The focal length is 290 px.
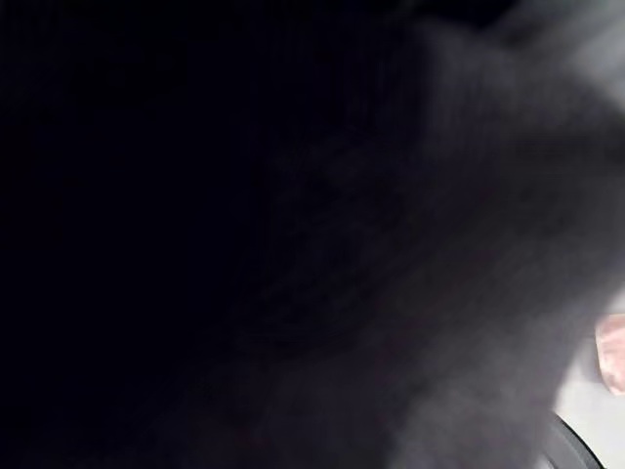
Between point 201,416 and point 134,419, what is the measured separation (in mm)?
12

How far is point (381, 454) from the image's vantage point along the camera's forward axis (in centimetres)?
7.6

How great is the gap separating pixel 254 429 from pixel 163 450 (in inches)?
0.82

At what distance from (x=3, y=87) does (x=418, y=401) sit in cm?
11.6

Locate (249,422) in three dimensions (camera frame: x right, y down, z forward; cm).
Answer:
(-1.5, 3.9, 6.5)

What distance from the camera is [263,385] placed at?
0.070m

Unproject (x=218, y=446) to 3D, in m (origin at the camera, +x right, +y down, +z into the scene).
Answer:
(-0.019, 0.038, 0.056)

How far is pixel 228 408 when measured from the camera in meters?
0.063

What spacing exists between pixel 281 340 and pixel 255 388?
0.042 feet

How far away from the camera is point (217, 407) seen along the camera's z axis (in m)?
0.061

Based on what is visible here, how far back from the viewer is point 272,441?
66mm

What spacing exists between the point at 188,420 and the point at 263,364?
2.2cm

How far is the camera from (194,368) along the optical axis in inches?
2.43

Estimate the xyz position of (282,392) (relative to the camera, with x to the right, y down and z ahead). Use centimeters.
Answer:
(-0.9, 3.6, 7.1)

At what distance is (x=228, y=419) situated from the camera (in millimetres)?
61

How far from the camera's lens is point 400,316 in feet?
0.295

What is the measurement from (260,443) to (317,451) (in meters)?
0.014

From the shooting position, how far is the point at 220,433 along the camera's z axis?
0.058 m
